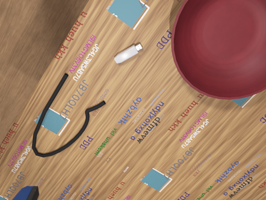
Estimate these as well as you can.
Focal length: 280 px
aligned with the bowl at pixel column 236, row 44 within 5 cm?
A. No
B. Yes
A. No
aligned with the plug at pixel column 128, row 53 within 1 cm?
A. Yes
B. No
B. No
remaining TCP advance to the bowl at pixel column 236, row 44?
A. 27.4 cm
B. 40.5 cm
A. 27.4 cm
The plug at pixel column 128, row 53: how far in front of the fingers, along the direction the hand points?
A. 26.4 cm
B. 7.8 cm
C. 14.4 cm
A. 26.4 cm
